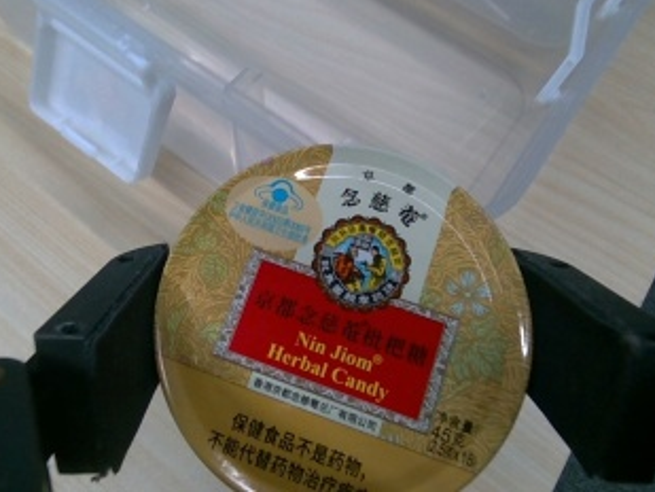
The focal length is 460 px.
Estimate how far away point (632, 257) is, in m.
0.254
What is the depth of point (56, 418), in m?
0.063
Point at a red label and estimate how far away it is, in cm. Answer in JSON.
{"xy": [365, 353], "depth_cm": 7.1}
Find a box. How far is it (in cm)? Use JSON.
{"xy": [441, 73], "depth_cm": 29.2}
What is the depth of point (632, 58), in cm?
30.4
